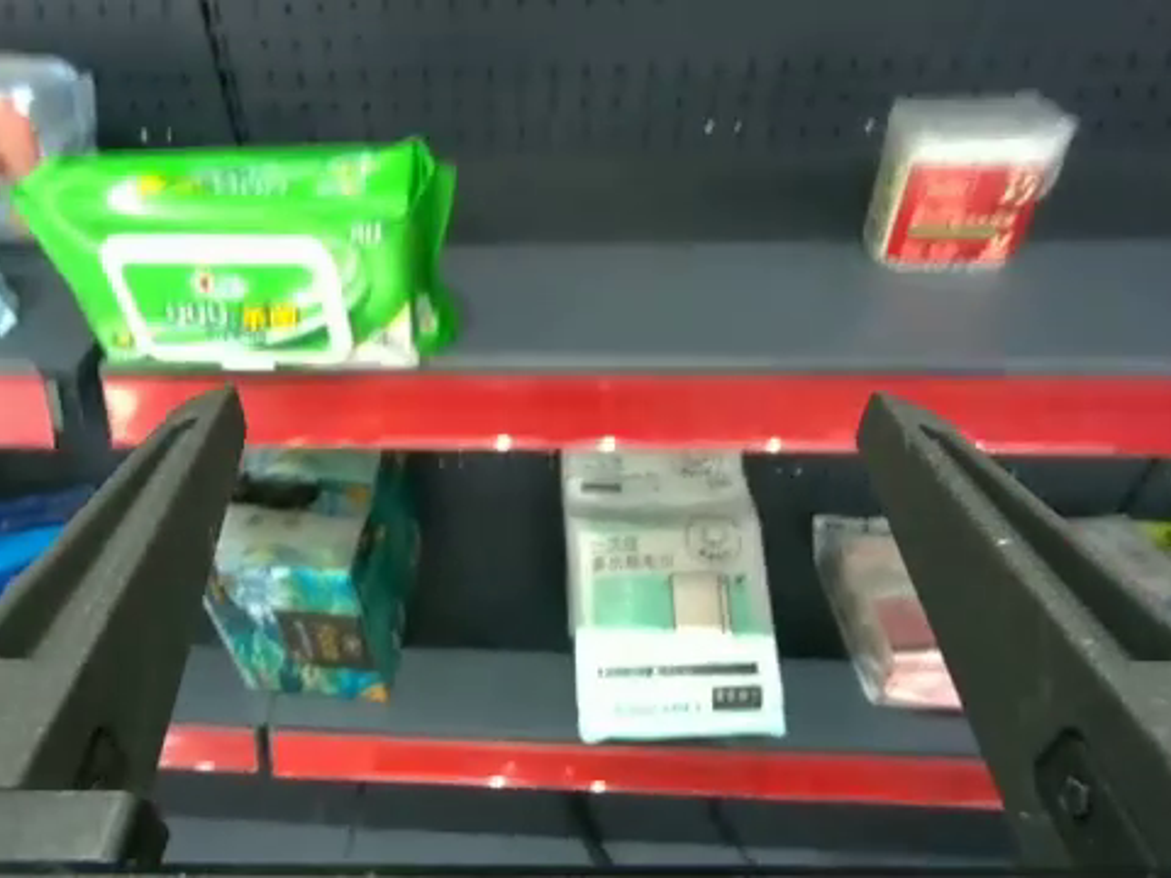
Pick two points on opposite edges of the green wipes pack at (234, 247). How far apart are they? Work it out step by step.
True size ≈ 11.0 cm
Edges: (232, 149), (237, 369)
Size in the image = √((237 − 232)² + (369 − 149)²) = 220 px
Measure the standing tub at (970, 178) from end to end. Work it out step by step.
True size ≈ 9.6 cm
Edges: (970, 98), (970, 269)
Size in the image = 269 − 98 = 171 px
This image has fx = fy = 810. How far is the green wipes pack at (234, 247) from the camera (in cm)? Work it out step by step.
Distance from the camera = focal length × true size ÷ size in the image = 810 × 11.0 ÷ 220 = 40.5 cm
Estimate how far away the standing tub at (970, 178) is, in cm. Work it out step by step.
Distance from the camera = focal length × true size ÷ size in the image = 810 × 9.6 ÷ 171 = 45.5 cm
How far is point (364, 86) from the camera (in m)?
0.65
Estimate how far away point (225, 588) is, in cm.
66.8
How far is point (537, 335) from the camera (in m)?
0.45
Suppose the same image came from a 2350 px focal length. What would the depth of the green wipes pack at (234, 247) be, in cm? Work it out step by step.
Distance from the camera = focal length × true size ÷ size in the image = 2350 × 11.0 ÷ 220 = 117.5 cm
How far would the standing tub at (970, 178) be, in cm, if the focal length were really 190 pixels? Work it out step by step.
Distance from the camera = focal length × true size ÷ size in the image = 190 × 9.6 ÷ 171 = 10.7 cm
